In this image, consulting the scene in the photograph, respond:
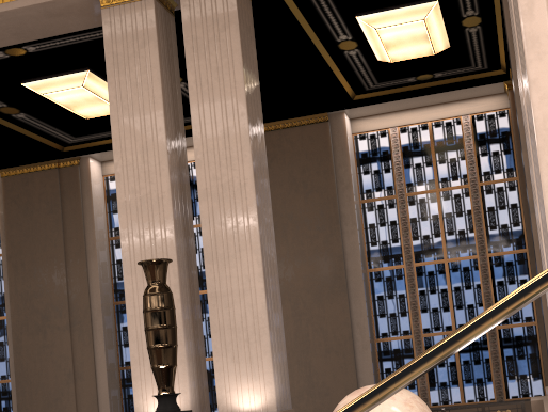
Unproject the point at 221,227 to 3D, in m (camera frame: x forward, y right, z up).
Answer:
(10.97, -0.62, -0.26)

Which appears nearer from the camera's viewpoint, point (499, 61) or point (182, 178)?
point (182, 178)

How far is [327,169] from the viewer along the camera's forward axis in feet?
58.1

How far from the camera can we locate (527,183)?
1012 centimetres

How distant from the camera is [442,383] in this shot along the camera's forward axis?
17.2 metres

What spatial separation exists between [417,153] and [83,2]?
8011mm

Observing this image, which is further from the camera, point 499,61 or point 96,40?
point 499,61

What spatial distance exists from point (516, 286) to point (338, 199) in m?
3.64

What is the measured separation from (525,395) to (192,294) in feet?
26.4

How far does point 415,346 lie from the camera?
57.0 ft

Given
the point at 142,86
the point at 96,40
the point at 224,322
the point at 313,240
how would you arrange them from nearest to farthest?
the point at 224,322 < the point at 142,86 < the point at 96,40 < the point at 313,240

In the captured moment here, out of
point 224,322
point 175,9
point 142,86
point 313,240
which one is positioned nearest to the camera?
point 224,322

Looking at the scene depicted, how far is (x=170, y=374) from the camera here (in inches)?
372

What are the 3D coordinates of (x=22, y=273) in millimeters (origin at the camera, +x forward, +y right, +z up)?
(19075, -5114, -1383)

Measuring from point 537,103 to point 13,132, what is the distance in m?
14.6

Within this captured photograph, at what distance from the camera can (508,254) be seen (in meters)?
17.2

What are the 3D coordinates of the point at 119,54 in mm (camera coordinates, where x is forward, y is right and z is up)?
(11670, -1881, 1828)

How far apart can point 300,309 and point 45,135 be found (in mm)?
5836

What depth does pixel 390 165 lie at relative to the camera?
18.1 meters

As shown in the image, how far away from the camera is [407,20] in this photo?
44.8ft

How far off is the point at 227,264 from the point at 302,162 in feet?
23.7

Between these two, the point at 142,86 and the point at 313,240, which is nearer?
the point at 142,86

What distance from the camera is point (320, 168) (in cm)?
1776
